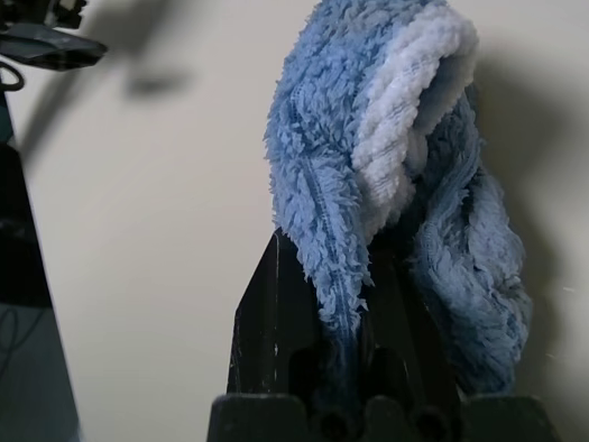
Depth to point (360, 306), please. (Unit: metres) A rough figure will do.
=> approx. 0.08 m
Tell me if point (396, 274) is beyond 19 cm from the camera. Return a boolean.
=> false
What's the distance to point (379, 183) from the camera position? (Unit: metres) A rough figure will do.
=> approx. 0.09 m
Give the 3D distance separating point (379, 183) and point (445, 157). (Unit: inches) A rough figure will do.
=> approx. 1 in
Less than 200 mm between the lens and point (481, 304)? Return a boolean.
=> true
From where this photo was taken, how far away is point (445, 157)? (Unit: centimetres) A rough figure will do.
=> approx. 10 cm
